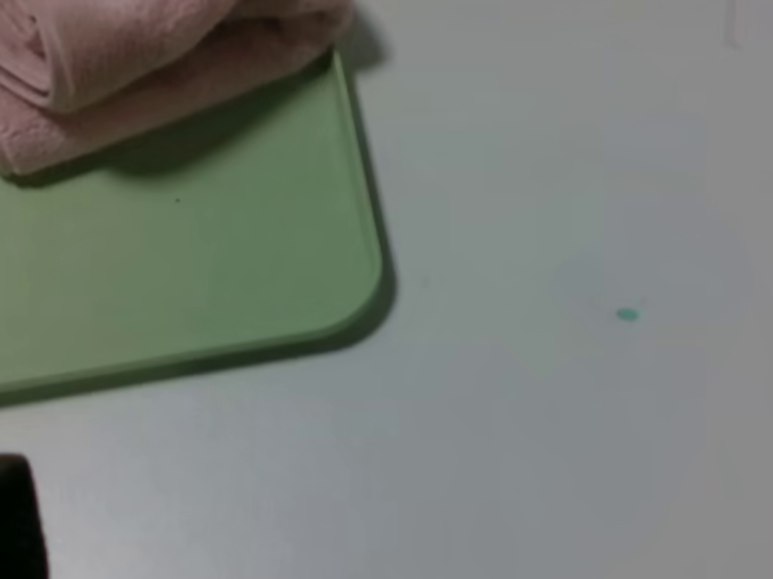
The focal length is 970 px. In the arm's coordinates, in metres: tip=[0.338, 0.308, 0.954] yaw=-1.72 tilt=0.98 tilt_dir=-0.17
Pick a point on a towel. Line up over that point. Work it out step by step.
Towel: at (95, 15)
Spot straight below the gripper: below the image
Gap right in the image ≈ -0.124 m
Gap up in the image ≈ 0.267 m
Image right, in the arm's axes = (cos(yaw), sin(yaw)) = (cos(-1.72), sin(-1.72)) = (-0.149, -0.989)
Image up, in the arm's axes = (-sin(yaw), cos(yaw)) = (0.989, -0.149)
Move = gap right · image right + gap up · image up = -0.124 · (-0.149, -0.989) + 0.267 · (0.989, -0.149) = (0.283, 0.083) m
Goal = tip + move = (0.338, 0.308) + (0.283, 0.083) = (0.621, 0.391) m
Length of the move = √(0.283² + 0.083²) = 0.295 m
Lined up already (within 0.02 m)? 0.295 ≥ 0.02, so no
